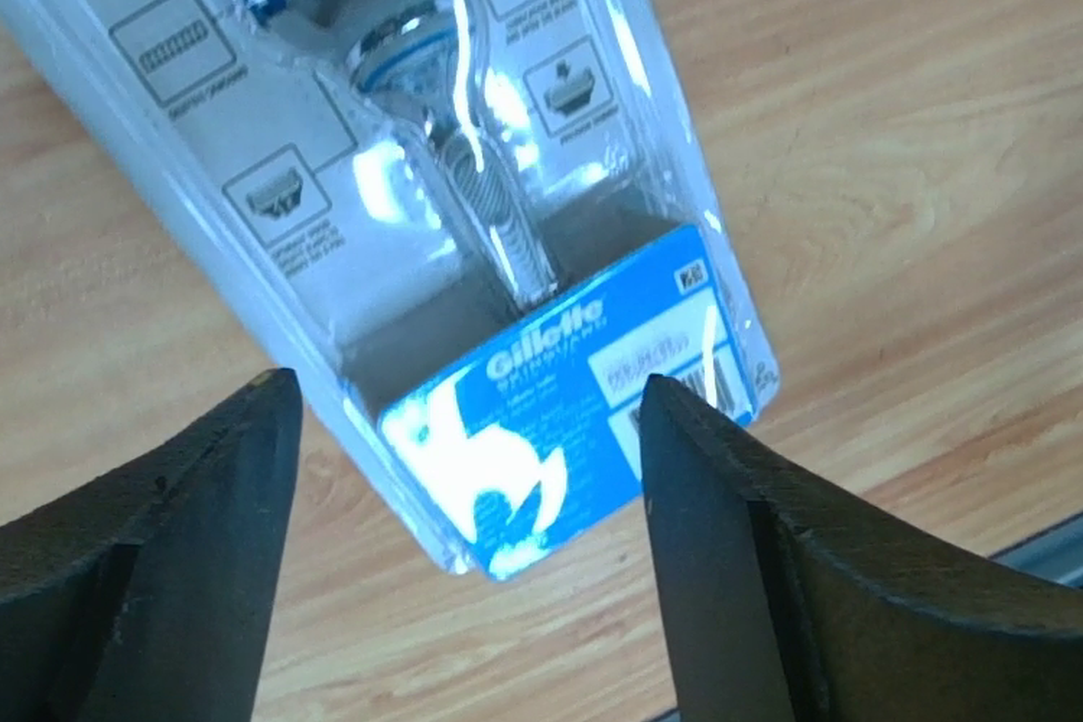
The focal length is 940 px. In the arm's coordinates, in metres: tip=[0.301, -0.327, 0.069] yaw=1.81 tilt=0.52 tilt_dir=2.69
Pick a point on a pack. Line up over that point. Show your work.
Pack: pixel (374, 142)
Spot straight below the gripper: (384, 256)
Error right in the image ~ -0.001 m
Error up in the image ~ 0.025 m
Image right, in the arm's axes = (cos(yaw), sin(yaw)) = (cos(1.81), sin(1.81)) = (-0.237, 0.972)
Image up, in the arm's axes = (-sin(yaw), cos(yaw)) = (-0.972, -0.237)
Move = error right * image right + error up * image up = -0.001 * (-0.237, 0.972) + 0.025 * (-0.972, -0.237) = (-0.024, -0.007) m
Target = tip + move = (0.301, -0.327) + (-0.024, -0.007) = (0.277, -0.334) m
Distance to move = sqrt((-0.024)**2 + (-0.007)**2) = 0.025 m
Lined up before moving (within 0.02 m)? 0.025 >= 0.02, so no
